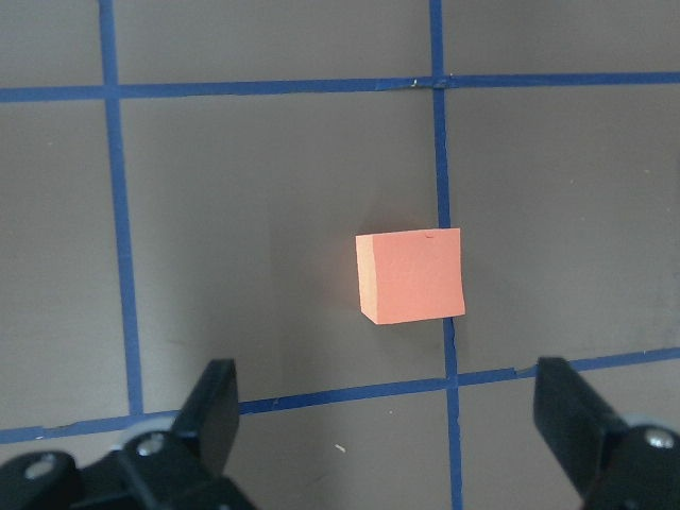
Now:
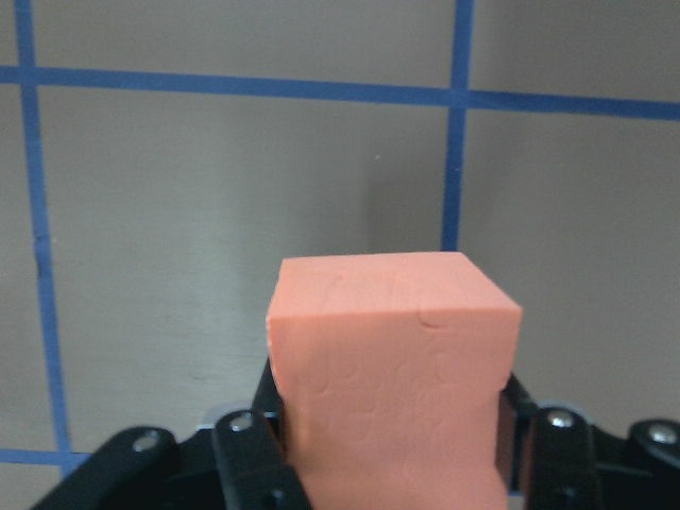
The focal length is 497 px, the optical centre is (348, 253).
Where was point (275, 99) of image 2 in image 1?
[15, 107]
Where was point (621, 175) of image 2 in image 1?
[297, 139]
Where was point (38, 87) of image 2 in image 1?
out of view
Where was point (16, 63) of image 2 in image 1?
out of view
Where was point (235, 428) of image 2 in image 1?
on the gripper
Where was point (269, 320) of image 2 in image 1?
moved
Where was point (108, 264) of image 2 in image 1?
out of view
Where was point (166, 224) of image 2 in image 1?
out of view
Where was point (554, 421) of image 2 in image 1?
on the gripper
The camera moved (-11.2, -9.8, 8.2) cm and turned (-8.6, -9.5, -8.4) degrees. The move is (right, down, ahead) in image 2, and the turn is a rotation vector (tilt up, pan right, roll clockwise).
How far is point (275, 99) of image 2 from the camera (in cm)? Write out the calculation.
In image 1: (15, 107)
Lens distortion: small
Without the rotation = (15, 107) rotated by (8.6, 9.5, 8.4) degrees = (136, -2)
Disparity in x = 136 − 275 = -139 px
Pixels from centre = 136 − 348 = -212 px
Depth = (focal length × move right − pixels from centre × move ahead) ÷ disparity = (497 × (-11.2) − (-212) × 8.2) ÷ (-139) = (-5566.4 − (-1738.4)) ÷ (-139) = -3828 ÷ (-139) = 27.5 cm
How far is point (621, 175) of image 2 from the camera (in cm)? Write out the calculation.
In image 1: (297, 139)
Lens distortion: small
Without the rotation = (297, 139) rotated by (8.6, 9.5, 8.4) degrees = (403, 57)
Disparity in x = 403 − 621 = -218 px
Pixels from centre = 403 − 348 = 55 px
Depth = (focal length × move right − pixels from centre × move ahead) ÷ disparity = (497 × (-11.2) − 55 × 8.2) ÷ (-218) = (-5566.4 − 451) ÷ (-218) = -6017.4 ÷ (-218) = 27.6 cm
